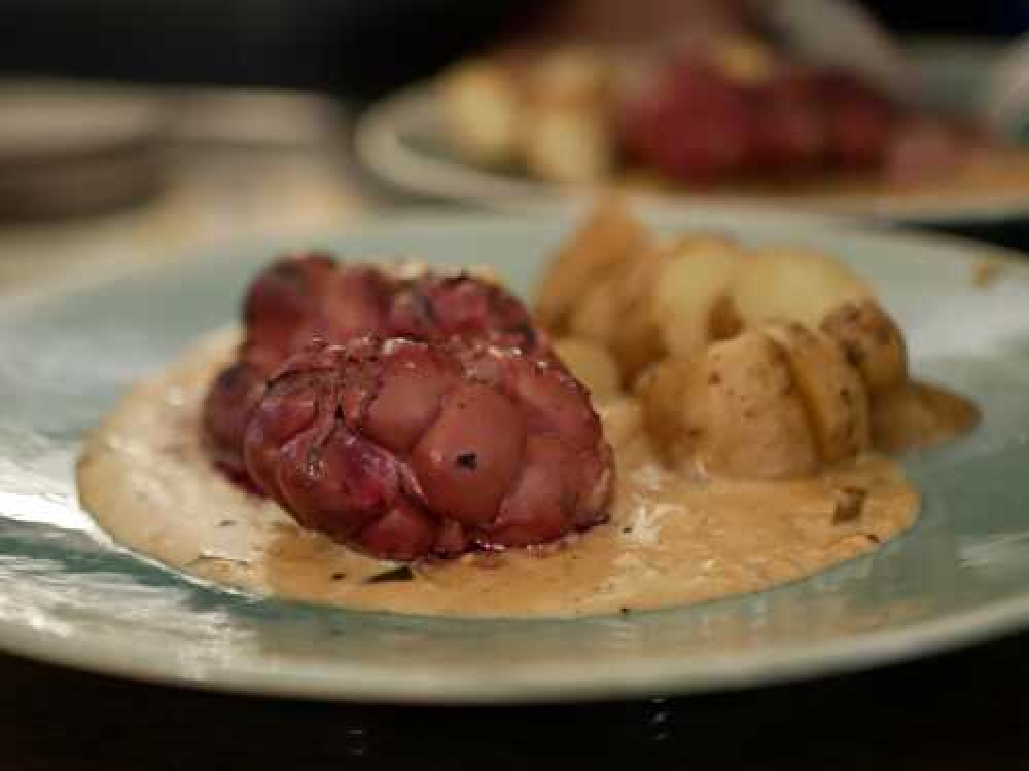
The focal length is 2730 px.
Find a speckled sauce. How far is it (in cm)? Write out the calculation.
Pixel: (542, 580)
Opposite edges: (79, 488), (900, 531)
Size in the image = √((900 - 79)² + (531 - 488)²) = 822 px
Real size ≈ 18.1 cm
Distance from the camera = focal length · real size / size in the image = 2730 · 18.1 / 822 = 60.1 cm
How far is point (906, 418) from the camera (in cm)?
65.3
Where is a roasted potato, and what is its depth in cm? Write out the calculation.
Pixel: (731, 412)
Opposite edges: (643, 381), (813, 438)
Size in the image = √((813 - 643)² + (438 - 381)²) = 179 px
Real size ≈ 4.2 cm
Distance from the camera = focal length · real size / size in the image = 2730 · 4.2 / 179 = 64.1 cm
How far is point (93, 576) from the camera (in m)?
0.57
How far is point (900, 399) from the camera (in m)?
0.66
